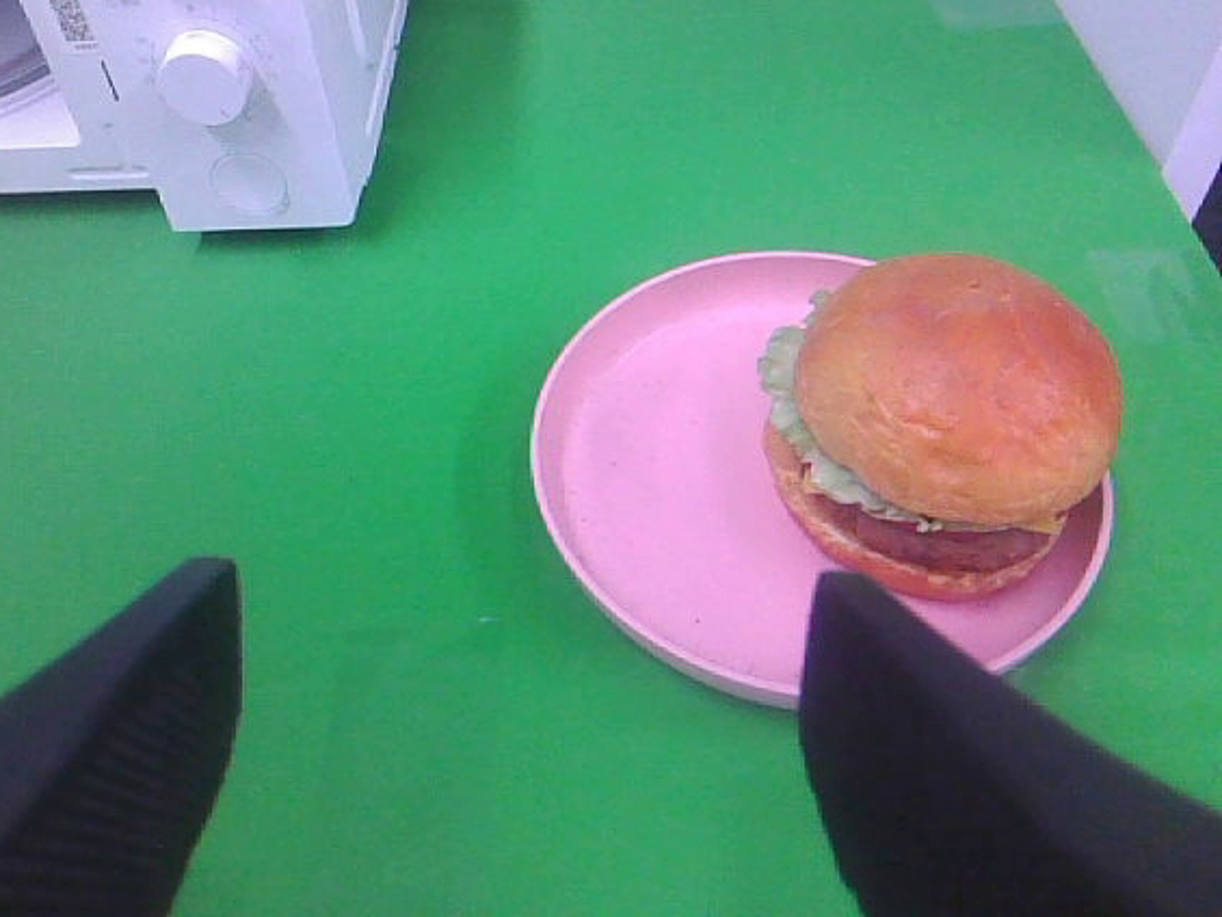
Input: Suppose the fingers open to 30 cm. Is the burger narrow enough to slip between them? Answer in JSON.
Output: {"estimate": true}
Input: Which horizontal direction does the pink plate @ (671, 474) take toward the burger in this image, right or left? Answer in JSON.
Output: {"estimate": "right"}
